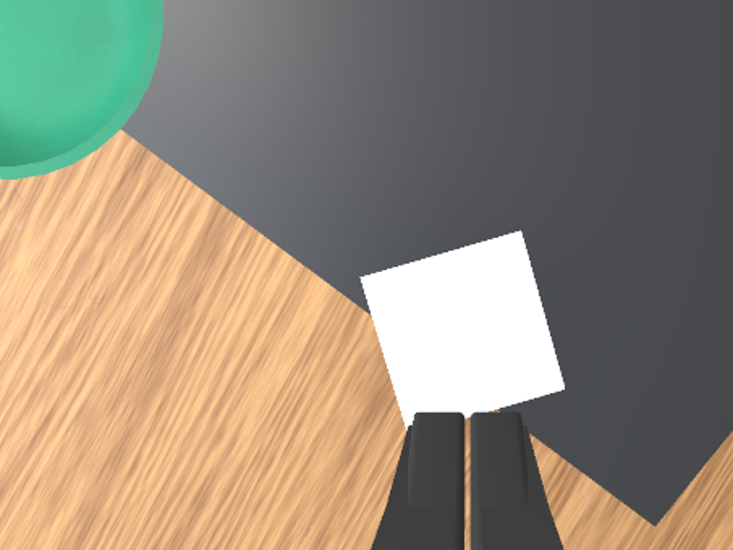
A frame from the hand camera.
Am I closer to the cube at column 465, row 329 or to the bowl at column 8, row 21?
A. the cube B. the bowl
A.
